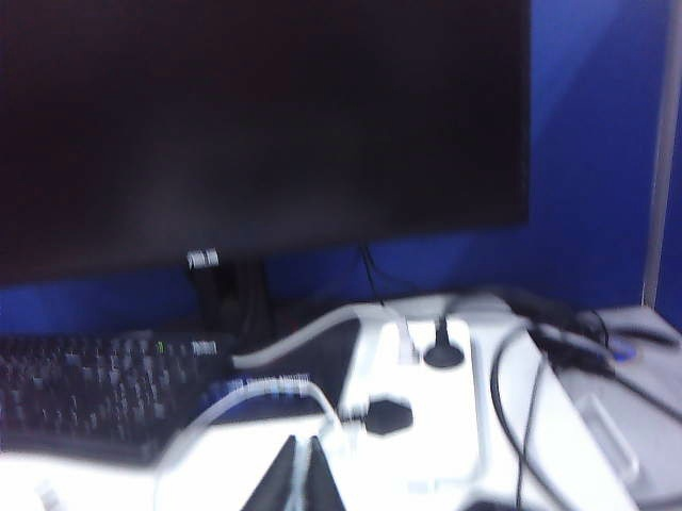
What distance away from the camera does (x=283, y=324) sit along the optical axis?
587mm

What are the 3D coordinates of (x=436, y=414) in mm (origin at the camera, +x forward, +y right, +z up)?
(391, 72, -129)

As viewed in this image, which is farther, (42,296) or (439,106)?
(42,296)

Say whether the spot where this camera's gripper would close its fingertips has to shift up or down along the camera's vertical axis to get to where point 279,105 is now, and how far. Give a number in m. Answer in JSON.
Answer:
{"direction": "up", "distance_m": 0.161}

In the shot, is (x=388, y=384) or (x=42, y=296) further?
(x=42, y=296)

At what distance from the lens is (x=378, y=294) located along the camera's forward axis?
63.9cm

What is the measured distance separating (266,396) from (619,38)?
51.8 cm

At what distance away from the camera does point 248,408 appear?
1.533 feet

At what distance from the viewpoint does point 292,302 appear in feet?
2.068

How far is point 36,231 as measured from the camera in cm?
45.8

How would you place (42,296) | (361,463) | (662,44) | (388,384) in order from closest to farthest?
(361,463), (388,384), (662,44), (42,296)

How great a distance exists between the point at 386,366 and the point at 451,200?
0.167 meters

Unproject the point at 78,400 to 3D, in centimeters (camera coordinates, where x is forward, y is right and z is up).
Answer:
(46.1, -25.4, -13.9)

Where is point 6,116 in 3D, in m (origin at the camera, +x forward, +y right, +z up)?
(0.412, -0.289, 0.117)

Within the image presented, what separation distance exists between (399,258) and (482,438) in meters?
0.270

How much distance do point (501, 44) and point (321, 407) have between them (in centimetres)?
35.3

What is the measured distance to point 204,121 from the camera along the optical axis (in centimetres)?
41.2

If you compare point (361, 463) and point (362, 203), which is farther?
point (362, 203)

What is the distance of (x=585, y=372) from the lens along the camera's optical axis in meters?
0.515

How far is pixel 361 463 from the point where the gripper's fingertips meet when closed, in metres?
0.299

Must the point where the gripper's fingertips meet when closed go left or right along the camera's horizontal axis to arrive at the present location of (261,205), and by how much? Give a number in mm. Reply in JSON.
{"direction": "left", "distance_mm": 69}

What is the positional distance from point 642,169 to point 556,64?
16.5 cm

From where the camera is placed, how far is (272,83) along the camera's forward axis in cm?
39.9

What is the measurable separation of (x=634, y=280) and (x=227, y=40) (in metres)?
0.560

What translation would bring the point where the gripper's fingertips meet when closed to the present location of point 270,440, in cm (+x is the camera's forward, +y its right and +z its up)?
(34.0, -6.0, -13.0)

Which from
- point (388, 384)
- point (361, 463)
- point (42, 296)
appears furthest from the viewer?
point (42, 296)

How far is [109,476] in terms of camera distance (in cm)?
42.0
